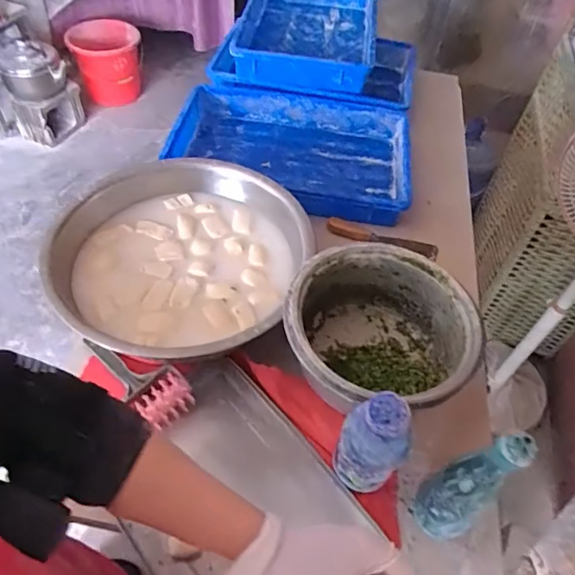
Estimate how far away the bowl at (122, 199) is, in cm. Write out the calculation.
Edges: (40, 254), (313, 254)
Actual span ≈ 41.6 cm
Span in pixels = 313 - 40 = 273 px
Focal length ≈ 490 px
Depth = focal length × actual span / span in pixels = 490 × 41.6 / 273 = 74.7 cm
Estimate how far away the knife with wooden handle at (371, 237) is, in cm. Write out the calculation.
Edges: (326, 224), (437, 254)
Actual span ≈ 21.0 cm
Span in pixels = √((437 - 326)² + (254 - 224)²) = 115 px
Depth = focal length × actual span / span in pixels = 490 × 21.0 / 115 = 89.5 cm
